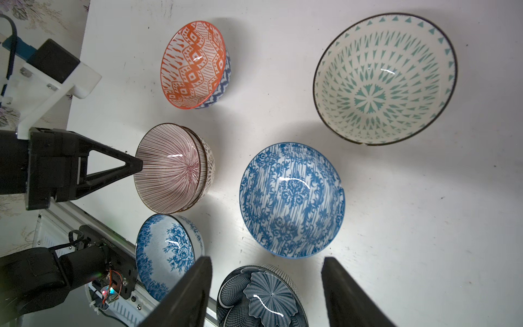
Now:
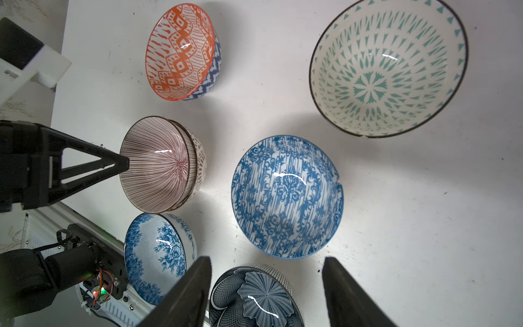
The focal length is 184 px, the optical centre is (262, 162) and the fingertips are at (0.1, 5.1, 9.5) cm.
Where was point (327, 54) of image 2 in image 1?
[329, 68]
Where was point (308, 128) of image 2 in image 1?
[311, 136]
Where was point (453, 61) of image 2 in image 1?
[444, 77]
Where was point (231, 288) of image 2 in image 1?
[237, 288]
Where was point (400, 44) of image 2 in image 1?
[396, 60]
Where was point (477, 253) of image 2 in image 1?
[473, 256]
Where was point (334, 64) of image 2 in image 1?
[336, 77]
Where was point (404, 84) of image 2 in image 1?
[401, 96]
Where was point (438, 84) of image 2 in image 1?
[431, 97]
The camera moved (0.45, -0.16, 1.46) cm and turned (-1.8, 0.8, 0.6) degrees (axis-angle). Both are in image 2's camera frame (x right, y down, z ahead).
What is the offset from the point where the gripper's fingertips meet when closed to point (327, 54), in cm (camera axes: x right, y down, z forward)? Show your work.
Same point in image 1: (329, 68)
Lens distortion: small
Corrected for the turn = (329, 68) rotated by (1.8, -0.8, -0.6) degrees = (326, 60)
Parallax in y = 60 − 54 = 6 px, too small to triangulate
Depth ≈ 18.5 cm
Right of the camera ≈ 6.5 cm
Down from the camera ≈ -10.2 cm
From the fingertips = (right, down, depth) − fingertips = (6.5, -10.2, 18.5) − (0.1, 5.1, 9.5) = (6.4, -15.3, 9.0) cm
Between the fingers? no
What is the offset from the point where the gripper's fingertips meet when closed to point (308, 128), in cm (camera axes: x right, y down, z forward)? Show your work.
Same point in image 1: (311, 136)
Lens distortion: small
Corrected for the turn = (311, 136) rotated by (1.8, -0.8, -0.6) degrees = (308, 130)
Parallax in y = 130 − 128 = 2 px, too small to triangulate
Depth ≈ 23.4 cm
Right of the camera ≈ 5.8 cm
Down from the camera ≈ -4.1 cm
From the fingertips = (right, down, depth) − fingertips = (5.8, -4.1, 23.4) − (0.1, 5.1, 9.5) = (5.7, -9.2, 13.9) cm
Between the fingers? no
